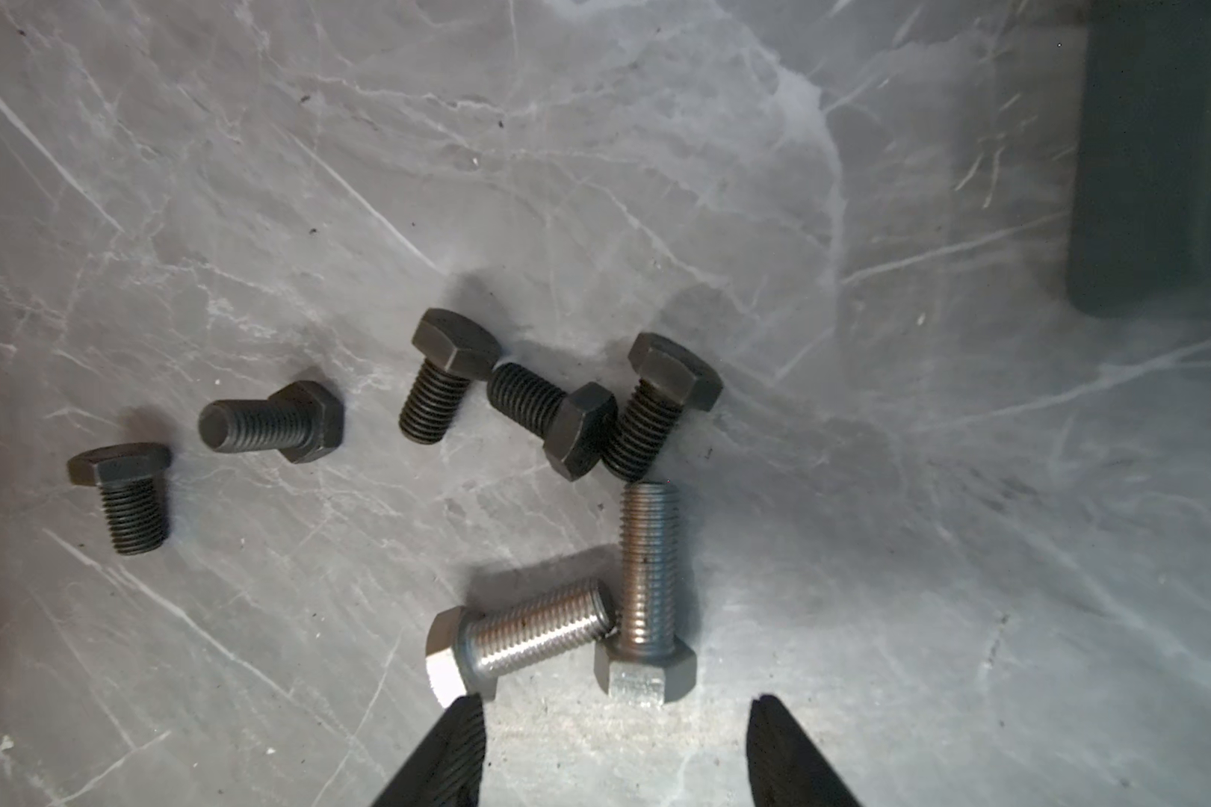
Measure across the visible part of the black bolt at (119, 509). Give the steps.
Physical size ≈ 3.6 cm
Edges: (119, 444), (119, 554)
Size in the image = 554 - 444 = 110 px
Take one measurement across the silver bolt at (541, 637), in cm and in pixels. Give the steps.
Physical size ≈ 5.1 cm
Edges: (427, 663), (614, 622)
Size in the image = sqrt((614 - 427)^2 + (663 - 622)^2) = 191 px
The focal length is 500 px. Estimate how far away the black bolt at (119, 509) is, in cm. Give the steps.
Depth = focal length * physical size / size in the image = 500 * 3.6 / 110 = 16.4 cm
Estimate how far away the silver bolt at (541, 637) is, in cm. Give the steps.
Depth = focal length * physical size / size in the image = 500 * 5.1 / 191 = 13.4 cm
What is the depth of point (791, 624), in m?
0.134
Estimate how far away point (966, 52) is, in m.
0.118
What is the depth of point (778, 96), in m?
0.128
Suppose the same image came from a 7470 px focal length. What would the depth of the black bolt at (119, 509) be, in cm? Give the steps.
Depth = focal length * physical size / size in the image = 7470 * 3.6 / 110 = 244.5 cm
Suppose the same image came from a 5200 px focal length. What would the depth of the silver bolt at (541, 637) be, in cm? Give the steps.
Depth = focal length * physical size / size in the image = 5200 * 5.1 / 191 = 138.8 cm
